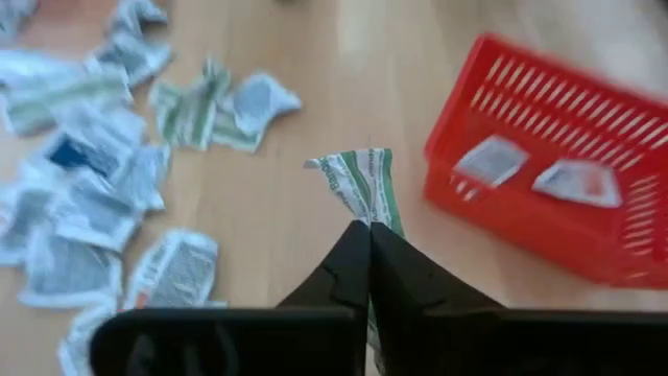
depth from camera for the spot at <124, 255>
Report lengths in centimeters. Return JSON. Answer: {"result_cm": 19.4}
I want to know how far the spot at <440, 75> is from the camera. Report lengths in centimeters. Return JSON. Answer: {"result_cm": 28.4}
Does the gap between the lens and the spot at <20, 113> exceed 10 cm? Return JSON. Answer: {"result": true}
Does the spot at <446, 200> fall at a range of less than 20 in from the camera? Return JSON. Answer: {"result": true}
